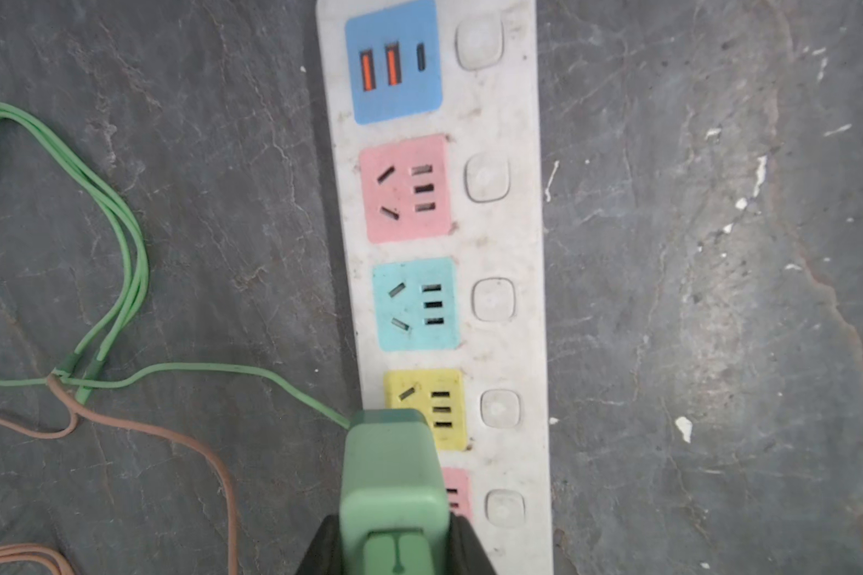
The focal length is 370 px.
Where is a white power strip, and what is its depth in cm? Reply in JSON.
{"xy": [427, 54], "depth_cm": 13.1}
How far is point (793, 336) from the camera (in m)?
0.146
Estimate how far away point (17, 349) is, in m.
0.252
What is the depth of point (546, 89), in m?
0.150
